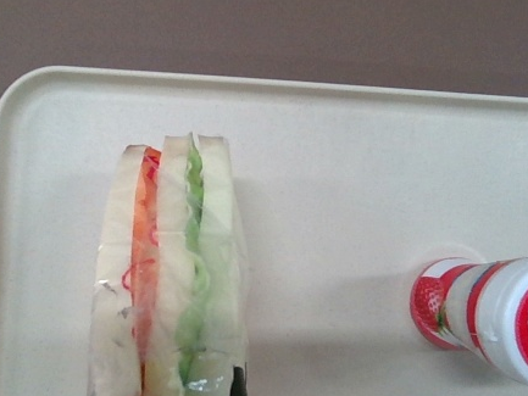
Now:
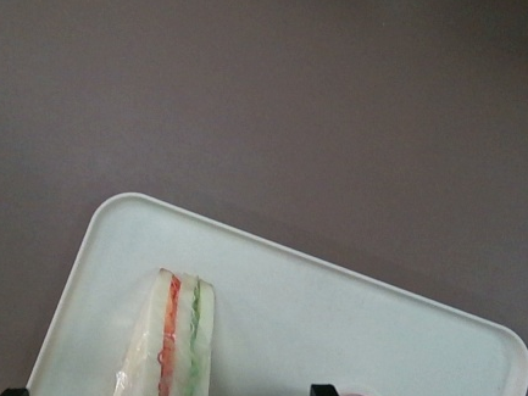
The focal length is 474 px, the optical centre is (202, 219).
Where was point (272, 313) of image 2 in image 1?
[293, 182]
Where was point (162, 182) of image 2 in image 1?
[83, 44]
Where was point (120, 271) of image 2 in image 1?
[59, 185]
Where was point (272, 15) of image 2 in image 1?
out of view
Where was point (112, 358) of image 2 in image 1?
[86, 311]
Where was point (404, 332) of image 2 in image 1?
[480, 156]
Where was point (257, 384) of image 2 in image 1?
[302, 286]
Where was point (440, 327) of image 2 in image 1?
[527, 135]
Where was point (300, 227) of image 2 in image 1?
[296, 53]
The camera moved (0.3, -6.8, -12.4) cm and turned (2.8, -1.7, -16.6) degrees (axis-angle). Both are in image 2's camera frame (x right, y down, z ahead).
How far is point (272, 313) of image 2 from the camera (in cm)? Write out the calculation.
In image 1: (293, 182)
Lens distortion: small
Without the rotation = (293, 182) rotated by (-2.8, 1.7, 16.6) degrees = (311, 234)
Disparity in y = 234 - 313 = -79 px
Pixels from centre = 234 - 219 = 15 px
Depth = (focal length · move down - pixels from centre · move ahead) / disparity = (474 · (-6.8) - 15 · (-12.4)) / (-79) = (-3223.2 - (-186)) / (-79) = -3037.2 / (-79) = 38.4 cm
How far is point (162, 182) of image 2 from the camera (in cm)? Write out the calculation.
In image 1: (83, 44)
Lens distortion: small
Without the rotation = (83, 44) rotated by (-2.8, 1.7, 16.6) degrees = (150, 47)
Disparity in y = 47 - 182 = -135 px
Pixels from centre = 47 - 219 = -172 px
Depth = (focal length · move down - pixels from centre · move ahead) / disparity = (474 · (-6.8) - (-172) · (-12.4)) / (-135) = (-3223.2 - 2132.8) / (-135) = -5356 / (-135) = 39.7 cm
